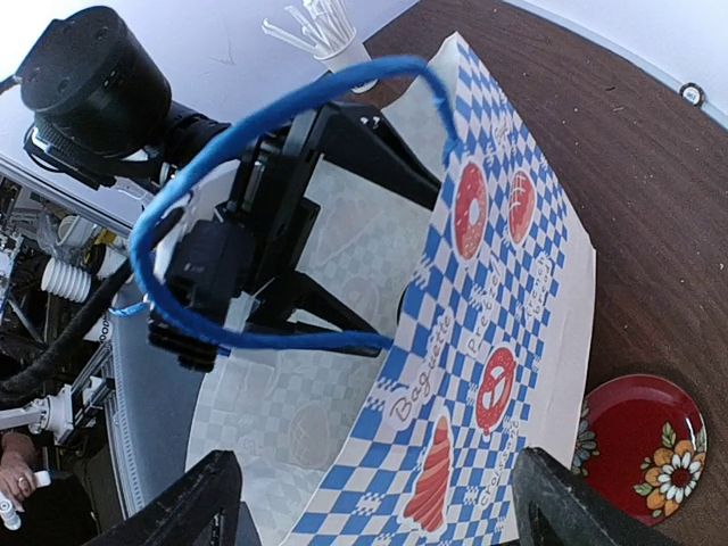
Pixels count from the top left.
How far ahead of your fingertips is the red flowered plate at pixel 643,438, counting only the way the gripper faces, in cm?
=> 13.4 cm
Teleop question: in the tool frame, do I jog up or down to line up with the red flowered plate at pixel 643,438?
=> down
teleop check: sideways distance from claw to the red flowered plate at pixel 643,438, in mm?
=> right by 264 mm
